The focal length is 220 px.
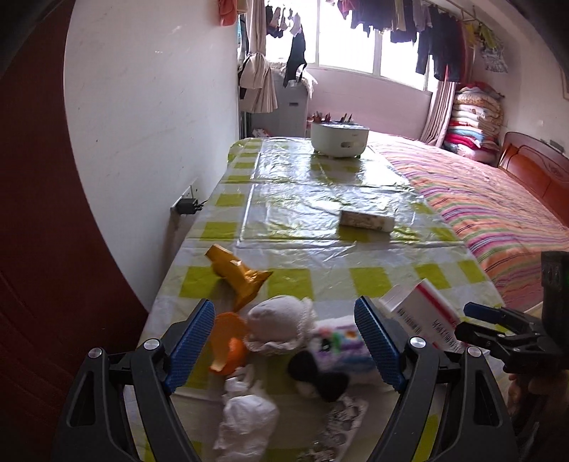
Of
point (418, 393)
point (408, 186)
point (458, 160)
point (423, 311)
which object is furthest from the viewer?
point (458, 160)

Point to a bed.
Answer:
(498, 199)

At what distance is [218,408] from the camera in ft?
0.48

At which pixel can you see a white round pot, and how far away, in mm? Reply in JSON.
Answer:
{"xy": [340, 139], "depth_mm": 638}

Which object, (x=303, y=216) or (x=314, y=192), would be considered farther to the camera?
(x=314, y=192)

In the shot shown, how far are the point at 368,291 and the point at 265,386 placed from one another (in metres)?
0.17

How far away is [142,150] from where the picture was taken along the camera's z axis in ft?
1.39

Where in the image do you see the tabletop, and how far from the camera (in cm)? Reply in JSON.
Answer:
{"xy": [320, 199], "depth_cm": 45.2}

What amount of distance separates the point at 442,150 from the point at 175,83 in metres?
1.74

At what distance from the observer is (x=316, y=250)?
0.32 metres

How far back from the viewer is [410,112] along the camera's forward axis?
7.006 feet

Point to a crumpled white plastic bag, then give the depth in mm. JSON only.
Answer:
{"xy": [249, 419], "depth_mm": 114}

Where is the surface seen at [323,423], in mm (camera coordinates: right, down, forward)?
(34, 157, 139)

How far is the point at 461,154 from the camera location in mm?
1808

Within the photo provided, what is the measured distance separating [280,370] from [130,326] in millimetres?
207

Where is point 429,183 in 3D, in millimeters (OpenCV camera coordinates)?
(488, -197, 603)

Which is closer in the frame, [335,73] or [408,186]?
[408,186]

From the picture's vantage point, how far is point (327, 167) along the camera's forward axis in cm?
61.3

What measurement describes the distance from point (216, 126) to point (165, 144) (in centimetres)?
51.7

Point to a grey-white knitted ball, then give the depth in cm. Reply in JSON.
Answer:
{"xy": [277, 320], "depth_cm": 17.3}

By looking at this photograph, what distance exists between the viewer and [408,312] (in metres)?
0.20

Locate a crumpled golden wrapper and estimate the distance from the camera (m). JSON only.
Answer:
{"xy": [242, 277], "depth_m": 0.223}

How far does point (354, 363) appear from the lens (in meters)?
0.15
